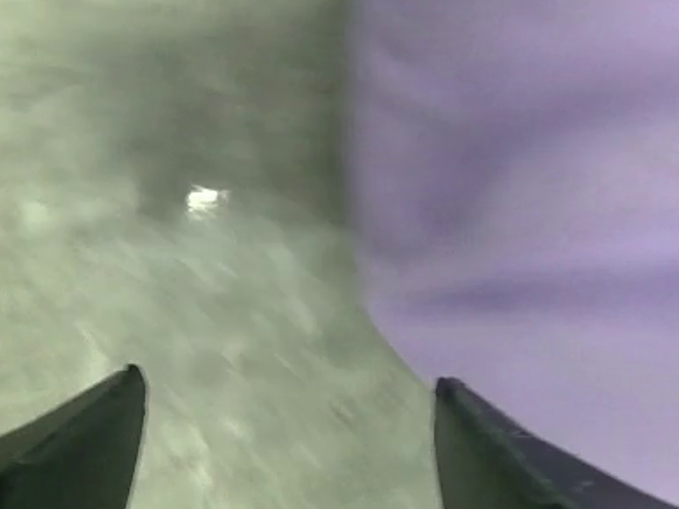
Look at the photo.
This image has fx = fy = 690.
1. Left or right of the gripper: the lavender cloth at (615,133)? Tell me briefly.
That's right.
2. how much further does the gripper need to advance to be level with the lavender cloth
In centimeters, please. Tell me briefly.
The lavender cloth: 6.4 cm.
